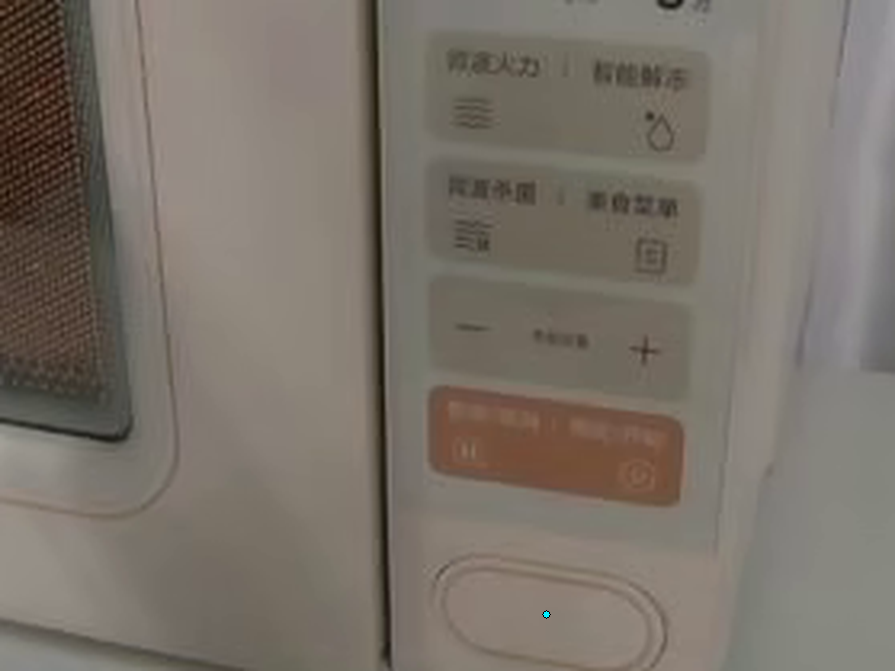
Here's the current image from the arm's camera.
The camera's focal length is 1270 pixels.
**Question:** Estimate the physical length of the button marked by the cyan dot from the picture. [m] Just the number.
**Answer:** 0.057

